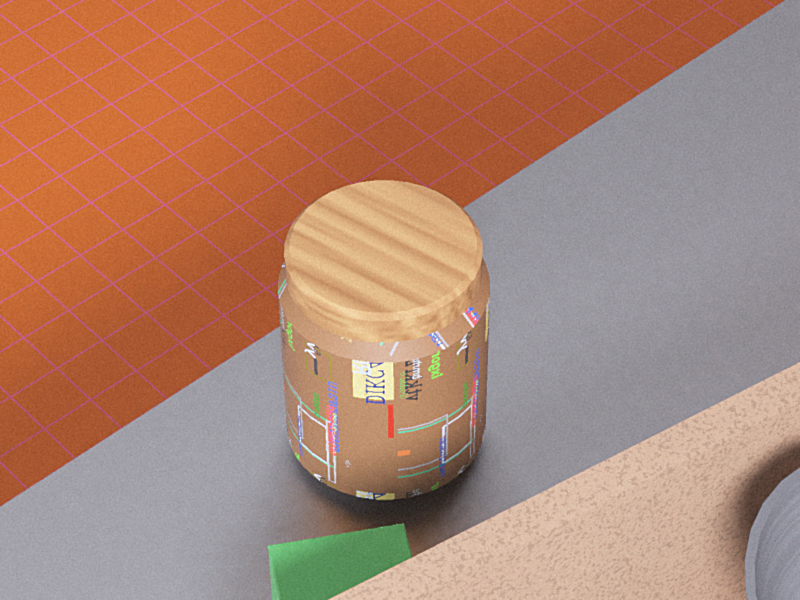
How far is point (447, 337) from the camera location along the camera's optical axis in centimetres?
80.0

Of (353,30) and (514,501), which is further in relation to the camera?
(353,30)

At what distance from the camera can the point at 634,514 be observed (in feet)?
2.35

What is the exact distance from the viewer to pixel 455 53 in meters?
2.01

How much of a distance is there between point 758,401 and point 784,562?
0.06m

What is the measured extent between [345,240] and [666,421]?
15.9 cm

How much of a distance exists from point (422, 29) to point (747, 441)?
1.34 meters

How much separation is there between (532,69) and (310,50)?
0.20 metres

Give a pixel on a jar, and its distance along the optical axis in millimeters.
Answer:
[384, 339], 791 millimeters

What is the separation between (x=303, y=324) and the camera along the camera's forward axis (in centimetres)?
80.4

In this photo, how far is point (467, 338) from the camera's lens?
2.647 ft

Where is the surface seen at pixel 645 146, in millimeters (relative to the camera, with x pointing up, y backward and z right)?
(67, -991, 106)

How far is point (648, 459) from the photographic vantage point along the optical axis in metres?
0.71

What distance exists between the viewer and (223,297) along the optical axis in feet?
5.93

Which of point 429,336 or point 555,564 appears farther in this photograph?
point 429,336

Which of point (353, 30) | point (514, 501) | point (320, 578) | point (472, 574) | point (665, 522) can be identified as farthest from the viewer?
point (353, 30)

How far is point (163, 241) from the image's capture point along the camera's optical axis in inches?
72.92

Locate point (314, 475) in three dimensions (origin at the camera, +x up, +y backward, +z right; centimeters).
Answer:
(-6.6, -85.7, -3.2)
